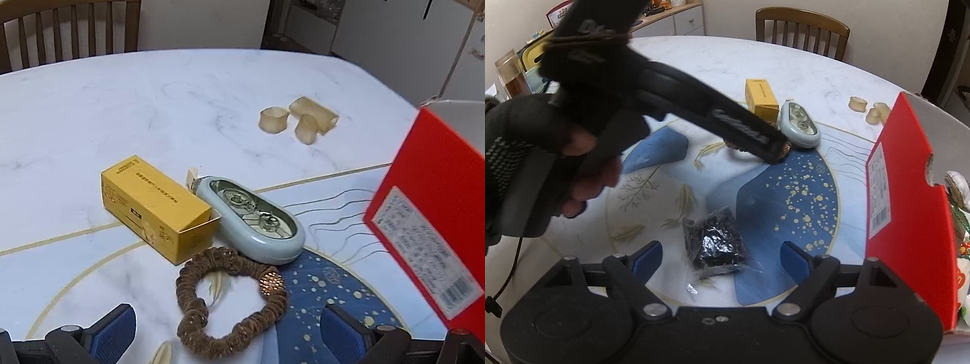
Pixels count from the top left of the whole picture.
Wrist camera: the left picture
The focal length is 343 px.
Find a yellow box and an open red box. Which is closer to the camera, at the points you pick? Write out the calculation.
Yellow box: at (153, 206), depth: about 19.7 cm
Open red box: at (473, 234), depth: about 17.4 cm
Compare the depths: 17.4 < 19.7
Answer: open red box
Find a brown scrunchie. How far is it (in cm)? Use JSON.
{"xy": [229, 301], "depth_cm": 20.0}
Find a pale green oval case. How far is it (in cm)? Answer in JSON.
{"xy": [253, 218], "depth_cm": 21.8}
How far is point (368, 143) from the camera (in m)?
0.35
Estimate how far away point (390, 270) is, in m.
0.23
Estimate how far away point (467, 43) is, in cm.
136.9
